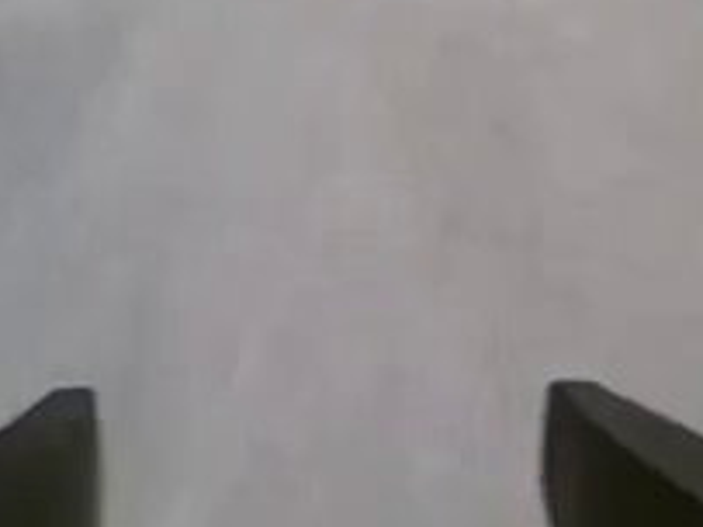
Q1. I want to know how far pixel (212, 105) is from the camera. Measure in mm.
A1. 211 mm

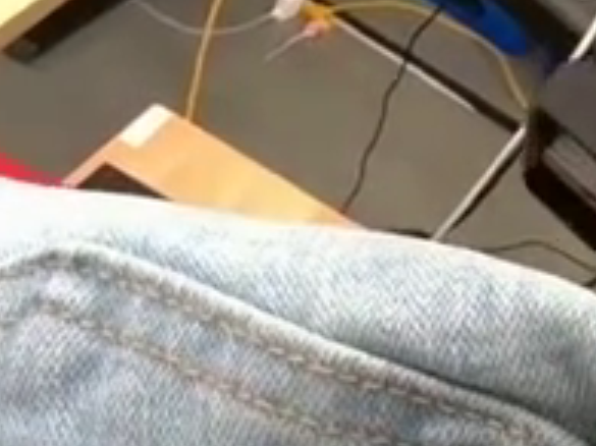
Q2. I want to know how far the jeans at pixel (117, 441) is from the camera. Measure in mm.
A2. 133 mm

